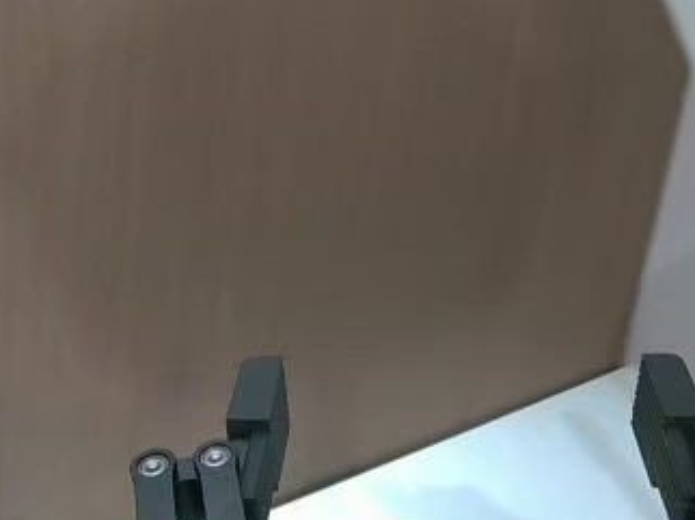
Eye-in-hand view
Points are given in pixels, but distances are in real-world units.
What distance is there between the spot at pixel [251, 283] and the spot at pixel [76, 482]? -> 14.4 centimeters
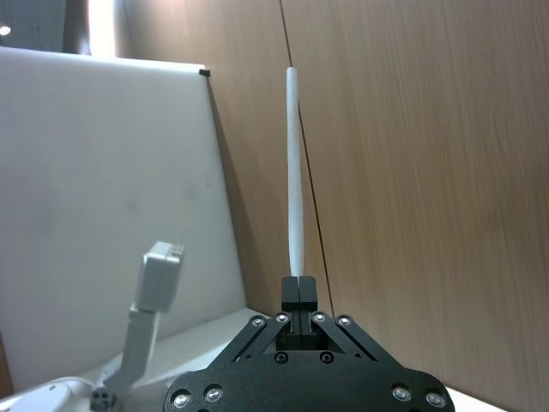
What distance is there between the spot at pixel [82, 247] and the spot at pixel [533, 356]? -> 81.4 centimeters
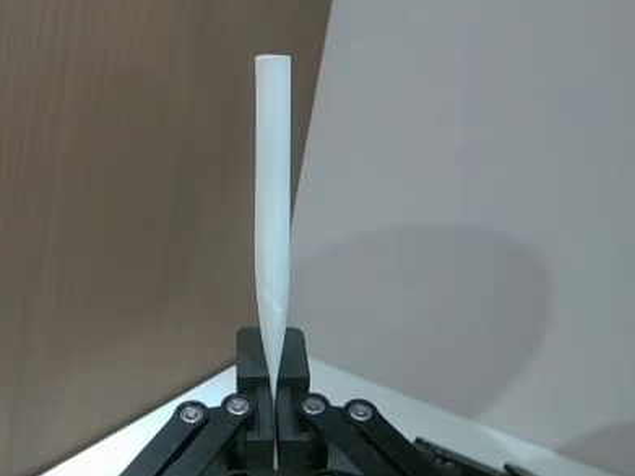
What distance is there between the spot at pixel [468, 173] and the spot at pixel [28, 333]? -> 53.8 centimeters
